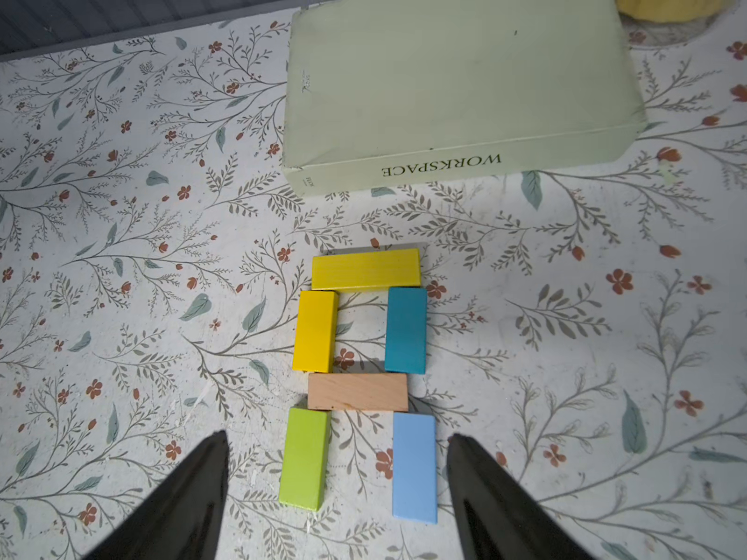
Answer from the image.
### Does the light-blue block located at (414, 468) have a width larger than 1 cm?
yes

### Does the green block located at (304, 458) measure narrower than 7 cm?
yes

### The book: which way does the green block located at (304, 458) have to move to get there, right or left?
right

### Relative to the teal block located at (405, 329), where is the light-blue block located at (414, 468) along the camera's left/right, up/down and forward/back axes?
right: 0.1 cm / down: 8.4 cm / back: 2.7 cm

### With the gripper camera view in mind, would the teal block located at (405, 329) be narrower than 4.5 cm?
yes

### Is the yellow bar narrow enough relative to a 6 cm gripper opening?
yes

### What 3D move in camera directions (left/right, up/down, forward/back) takes the tan block located at (357, 392) to the position of the teal block located at (405, 329)?
right: 3.7 cm / up: 4.3 cm / forward: 0.5 cm

